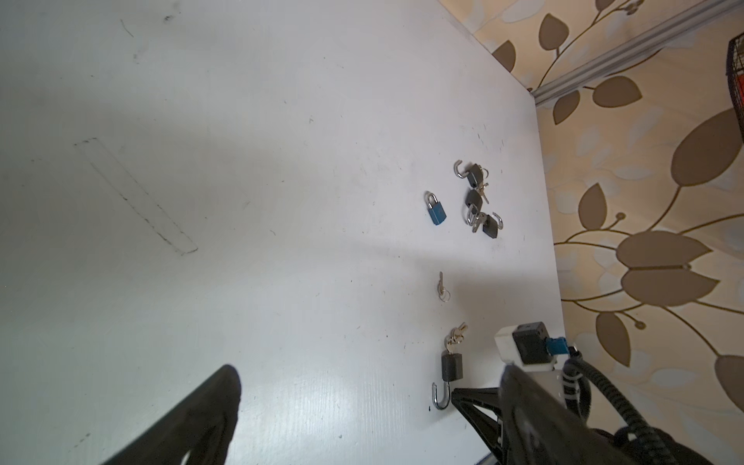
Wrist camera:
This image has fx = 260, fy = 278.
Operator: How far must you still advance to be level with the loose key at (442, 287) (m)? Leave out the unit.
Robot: 0.230
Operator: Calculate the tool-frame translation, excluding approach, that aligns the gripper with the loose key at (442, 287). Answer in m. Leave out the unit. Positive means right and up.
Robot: 0.103, -0.139
